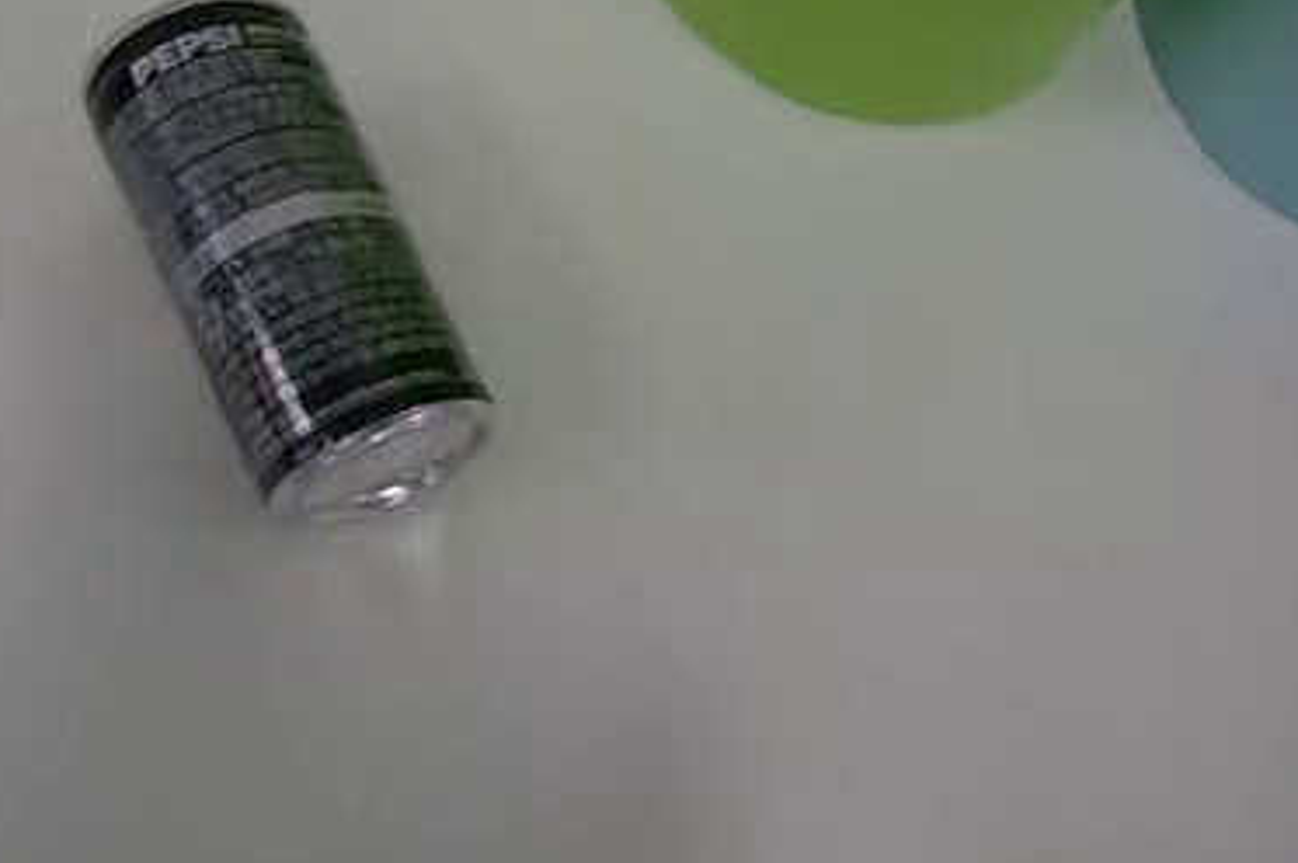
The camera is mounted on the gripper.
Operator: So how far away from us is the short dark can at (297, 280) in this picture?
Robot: 26.8cm from the camera.
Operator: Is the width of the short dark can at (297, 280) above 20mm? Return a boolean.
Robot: True
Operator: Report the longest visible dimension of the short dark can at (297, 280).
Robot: It's 11.1cm long.
